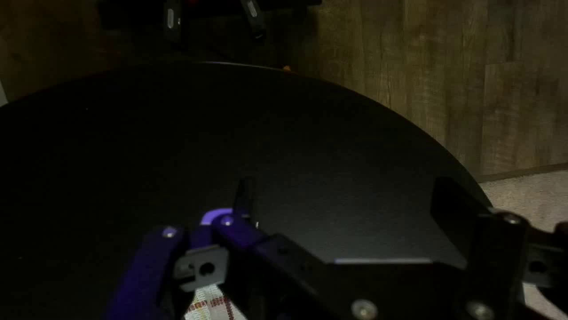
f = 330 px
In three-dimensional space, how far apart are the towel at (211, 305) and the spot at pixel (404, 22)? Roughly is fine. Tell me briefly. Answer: I'd say 40 inches.
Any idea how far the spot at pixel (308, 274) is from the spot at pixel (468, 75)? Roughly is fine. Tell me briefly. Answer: 49 inches
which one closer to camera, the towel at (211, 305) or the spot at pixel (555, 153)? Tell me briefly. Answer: Going with the towel at (211, 305).
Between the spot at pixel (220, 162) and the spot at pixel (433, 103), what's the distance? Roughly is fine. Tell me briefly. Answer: Roughly 37 inches in a straight line.
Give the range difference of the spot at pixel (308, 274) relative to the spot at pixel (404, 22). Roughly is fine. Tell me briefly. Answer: Depth difference is -38 inches.
